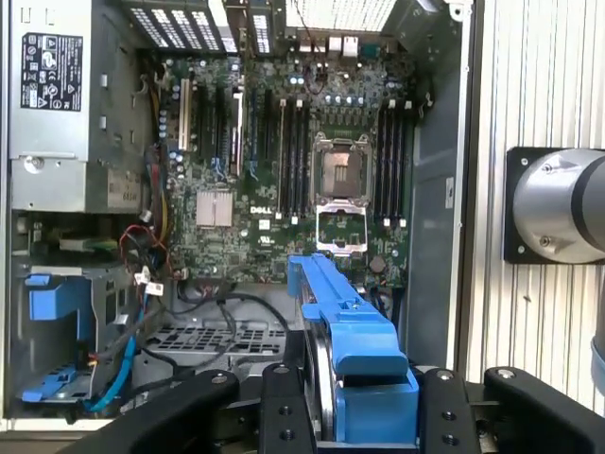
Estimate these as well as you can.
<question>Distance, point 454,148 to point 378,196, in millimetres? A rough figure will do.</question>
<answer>approx. 138 millimetres</answer>
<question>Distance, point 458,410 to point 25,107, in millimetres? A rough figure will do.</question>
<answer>approx. 385 millimetres</answer>
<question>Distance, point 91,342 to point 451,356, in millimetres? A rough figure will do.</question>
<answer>approx. 361 millimetres</answer>
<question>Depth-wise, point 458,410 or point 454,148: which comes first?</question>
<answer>point 458,410</answer>
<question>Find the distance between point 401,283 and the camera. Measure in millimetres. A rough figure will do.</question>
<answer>approx. 483 millimetres</answer>
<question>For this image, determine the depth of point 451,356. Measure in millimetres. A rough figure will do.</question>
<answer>approx. 335 millimetres</answer>
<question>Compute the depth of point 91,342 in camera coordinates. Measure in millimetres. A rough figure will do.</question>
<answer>approx. 385 millimetres</answer>
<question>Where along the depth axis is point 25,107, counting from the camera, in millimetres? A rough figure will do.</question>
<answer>approx. 313 millimetres</answer>
